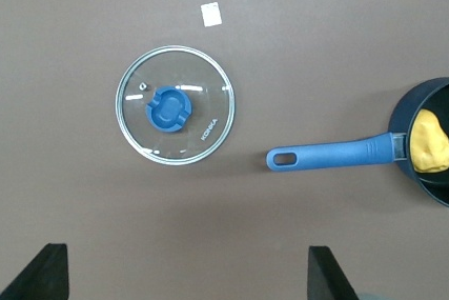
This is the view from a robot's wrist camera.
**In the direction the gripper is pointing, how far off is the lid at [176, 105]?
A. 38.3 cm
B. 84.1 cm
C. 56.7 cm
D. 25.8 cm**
A

